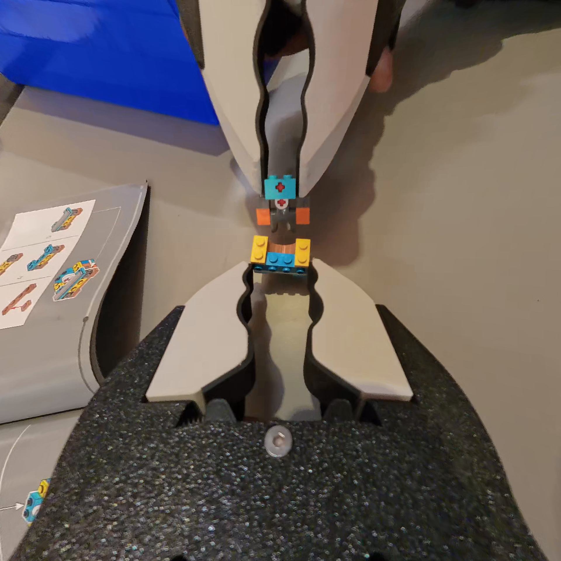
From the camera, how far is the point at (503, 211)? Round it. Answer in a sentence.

The point at (503, 211) is at a depth of 16 centimeters.

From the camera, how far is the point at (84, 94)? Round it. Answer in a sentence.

The point at (84, 94) is at a depth of 24 centimeters.

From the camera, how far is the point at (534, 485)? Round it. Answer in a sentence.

The point at (534, 485) is at a depth of 12 centimeters.

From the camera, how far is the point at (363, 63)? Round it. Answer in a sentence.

The point at (363, 63) is at a depth of 9 centimeters.

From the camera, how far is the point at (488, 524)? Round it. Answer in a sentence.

The point at (488, 524) is at a depth of 4 centimeters.

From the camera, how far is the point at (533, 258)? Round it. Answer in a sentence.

The point at (533, 258) is at a depth of 15 centimeters.

